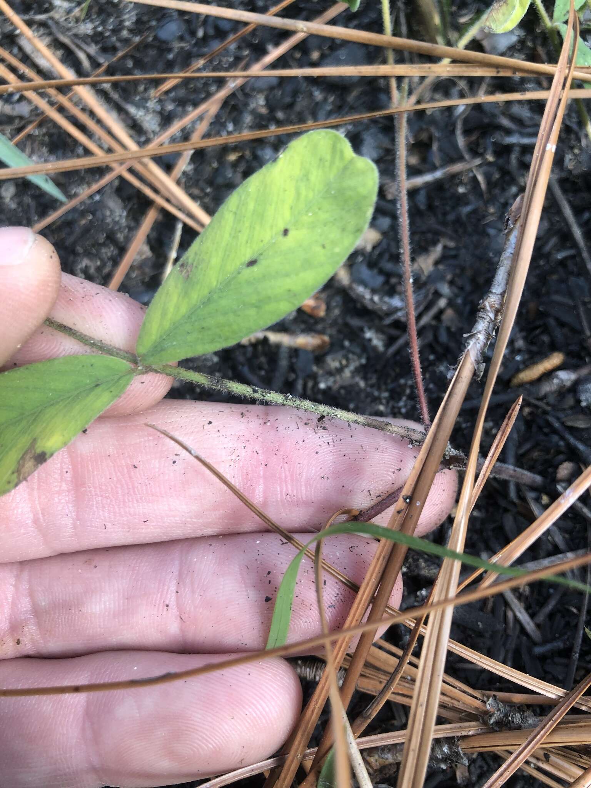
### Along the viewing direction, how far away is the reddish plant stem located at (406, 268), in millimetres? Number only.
115

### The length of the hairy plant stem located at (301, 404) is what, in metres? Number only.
0.068

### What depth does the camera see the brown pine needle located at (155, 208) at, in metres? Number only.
0.138

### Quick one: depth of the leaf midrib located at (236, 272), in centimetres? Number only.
9.6

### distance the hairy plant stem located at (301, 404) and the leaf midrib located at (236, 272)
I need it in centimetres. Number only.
2.1

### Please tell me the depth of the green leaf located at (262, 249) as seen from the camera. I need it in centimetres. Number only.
9.5

